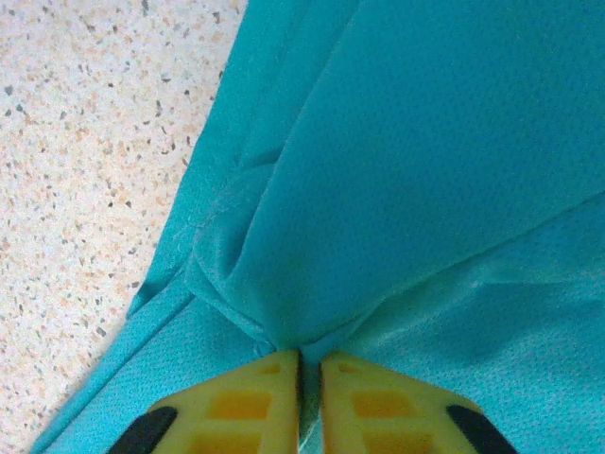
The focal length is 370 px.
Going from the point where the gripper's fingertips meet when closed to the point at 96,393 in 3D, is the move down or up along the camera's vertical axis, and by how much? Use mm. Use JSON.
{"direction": "down", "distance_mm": 30}

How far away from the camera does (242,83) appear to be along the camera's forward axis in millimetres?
118

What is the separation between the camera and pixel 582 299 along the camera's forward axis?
9.7 centimetres

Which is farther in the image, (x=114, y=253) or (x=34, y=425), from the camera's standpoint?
(x=34, y=425)

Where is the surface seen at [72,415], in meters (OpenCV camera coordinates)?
(-0.098, 0.078, 0.155)

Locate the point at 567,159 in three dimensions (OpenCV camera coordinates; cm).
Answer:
(6.1, -1.7, 8.5)

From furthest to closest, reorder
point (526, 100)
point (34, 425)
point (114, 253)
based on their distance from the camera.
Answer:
point (34, 425) → point (114, 253) → point (526, 100)

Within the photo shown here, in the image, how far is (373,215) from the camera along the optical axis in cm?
9.5

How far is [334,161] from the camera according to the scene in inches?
3.71

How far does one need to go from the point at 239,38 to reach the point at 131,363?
0.118 meters

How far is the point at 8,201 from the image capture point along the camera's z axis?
157 mm

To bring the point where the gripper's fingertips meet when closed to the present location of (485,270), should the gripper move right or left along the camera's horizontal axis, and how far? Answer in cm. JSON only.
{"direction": "right", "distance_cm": 4.6}

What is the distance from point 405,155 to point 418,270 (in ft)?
0.097

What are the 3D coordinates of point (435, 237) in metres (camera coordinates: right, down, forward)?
(0.033, 0.002, 0.093)

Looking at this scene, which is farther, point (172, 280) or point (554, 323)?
point (172, 280)

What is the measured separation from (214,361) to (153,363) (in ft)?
0.083

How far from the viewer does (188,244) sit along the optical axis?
0.416 feet

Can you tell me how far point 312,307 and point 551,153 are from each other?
0.224 ft

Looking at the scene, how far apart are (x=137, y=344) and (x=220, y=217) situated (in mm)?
63

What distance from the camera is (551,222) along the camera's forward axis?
0.091 metres

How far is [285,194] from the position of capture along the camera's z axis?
0.096 metres

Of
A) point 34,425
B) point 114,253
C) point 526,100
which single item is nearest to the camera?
point 526,100

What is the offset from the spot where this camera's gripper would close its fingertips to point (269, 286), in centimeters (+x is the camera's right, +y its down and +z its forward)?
(-1.0, -2.0, 0.5)

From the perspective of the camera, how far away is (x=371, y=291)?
9.5 cm

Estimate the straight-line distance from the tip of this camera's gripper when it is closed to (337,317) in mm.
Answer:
15

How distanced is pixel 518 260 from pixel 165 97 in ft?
0.398
